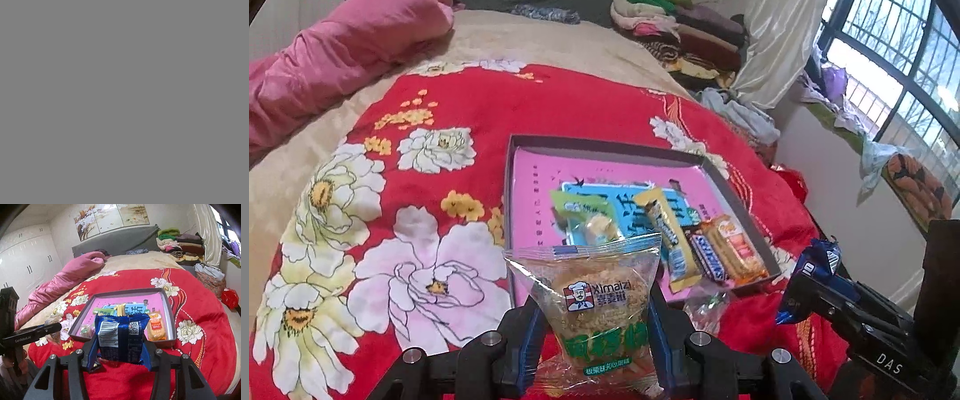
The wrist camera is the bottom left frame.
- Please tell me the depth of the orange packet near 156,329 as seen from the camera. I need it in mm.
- Its depth is about 204 mm.
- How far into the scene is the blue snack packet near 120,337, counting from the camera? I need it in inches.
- About 3.7 in from the camera.
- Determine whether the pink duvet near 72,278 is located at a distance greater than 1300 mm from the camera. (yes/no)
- No
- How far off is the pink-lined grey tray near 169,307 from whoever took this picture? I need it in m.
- Roughly 0.251 m from the viewpoint.
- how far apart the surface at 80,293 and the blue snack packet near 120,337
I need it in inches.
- Around 19.9 in, point to point.
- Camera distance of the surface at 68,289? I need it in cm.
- I'd estimate 71.7 cm.
